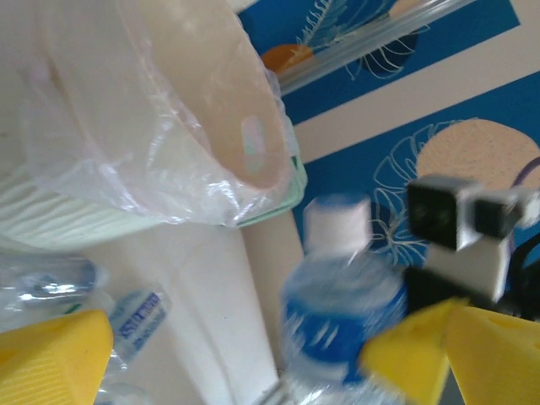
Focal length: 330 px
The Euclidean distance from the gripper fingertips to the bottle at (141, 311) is 39.1 cm.
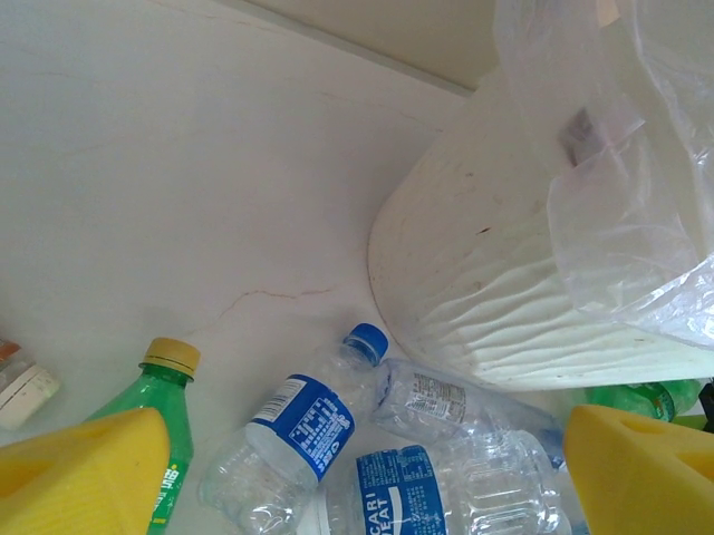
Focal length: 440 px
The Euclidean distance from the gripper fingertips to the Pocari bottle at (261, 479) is 17.8 cm.
